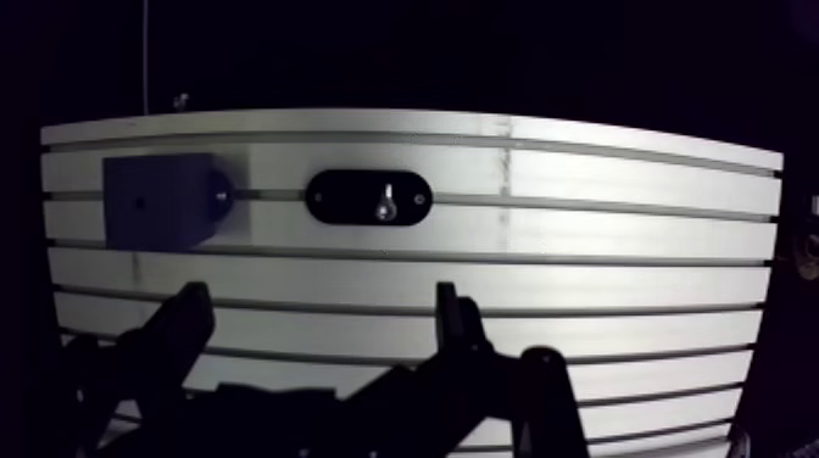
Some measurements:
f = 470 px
(1) closest to cam between the black oval holder plate @ column 345, row 191 and the dark blue block @ column 168, row 191?
A. the dark blue block
B. the black oval holder plate
Solution: A. the dark blue block
(2) What's the end-to-end length of the black oval holder plate @ column 345, row 191?
A. 10.4 cm
B. 7.2 cm
Solution: A. 10.4 cm
(3) Judging by the image, how wide do you think the black oval holder plate @ column 345, row 191 is?
A. 4.4 cm
B. 7.0 cm
C. 1.7 cm
D. 2.8 cm
Solution: A. 4.4 cm
